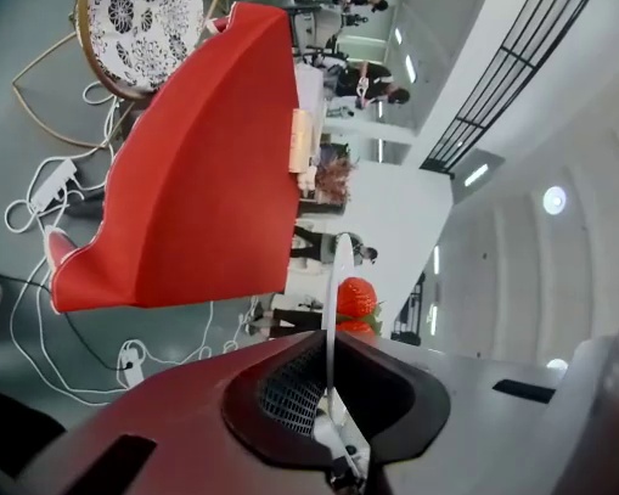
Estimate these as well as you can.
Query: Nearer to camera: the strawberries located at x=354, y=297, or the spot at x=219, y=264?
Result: The strawberries located at x=354, y=297
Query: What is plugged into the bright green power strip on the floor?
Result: The power strips are white, not green.
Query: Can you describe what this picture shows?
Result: A sideways view from a gripper shows strawberries near its jaws, a large red surface, white cables and power strips on a grey floor, and people in a bright white-walled room.
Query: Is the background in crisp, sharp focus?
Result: No, it's somewhat soft and blurry.
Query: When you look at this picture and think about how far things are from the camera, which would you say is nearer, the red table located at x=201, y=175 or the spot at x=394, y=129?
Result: The red table located at x=201, y=175
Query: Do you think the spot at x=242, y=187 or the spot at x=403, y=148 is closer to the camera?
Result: The spot at x=242, y=187
